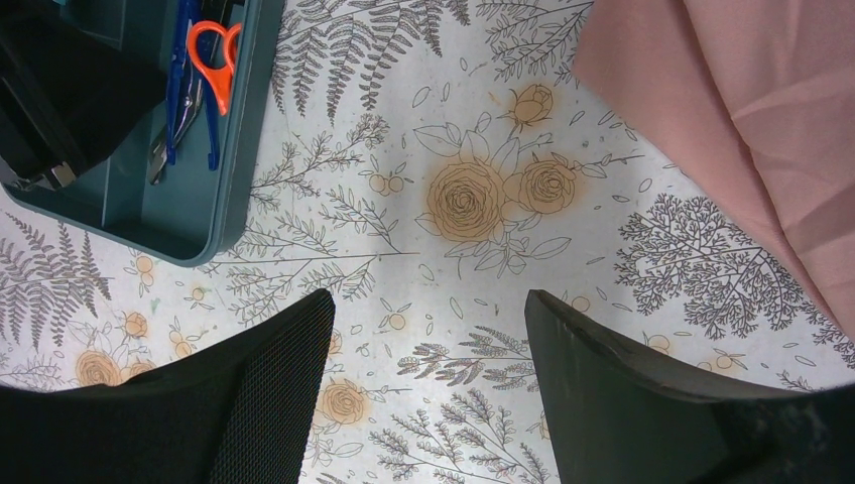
To be in line with the pink garment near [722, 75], the fingertips should slide 11.2 cm to the right.
The along-axis distance from the fingertips to the pink garment works out to 7.4 cm.
The side of the gripper that the teal tray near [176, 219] is on is the left.
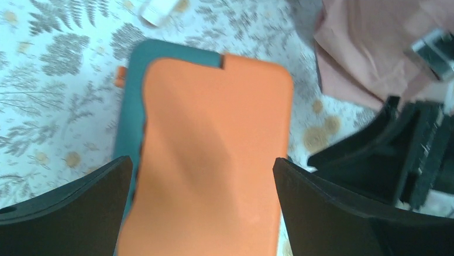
To be in line with the pink garment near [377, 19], the fingertips should slide 21.7 cm to the right.
The along-axis distance from the fingertips to the pink garment works out to 22.9 cm.
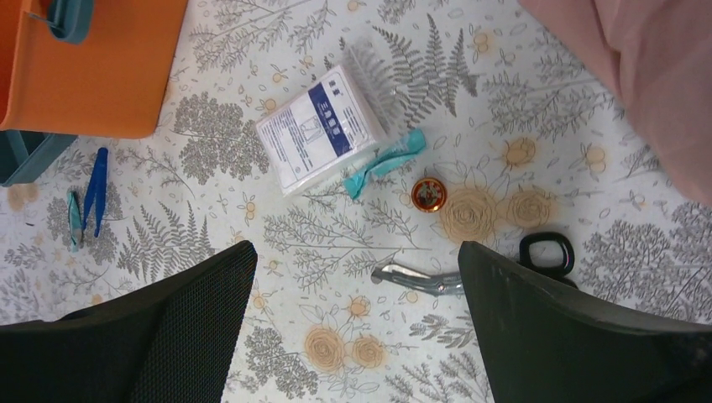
To be in line with the teal packet near [409, 146], the fingertips should slide 3.8 cm to the right.
The along-axis distance from the fingertips to the orange box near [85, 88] works out to 19.3 cm.
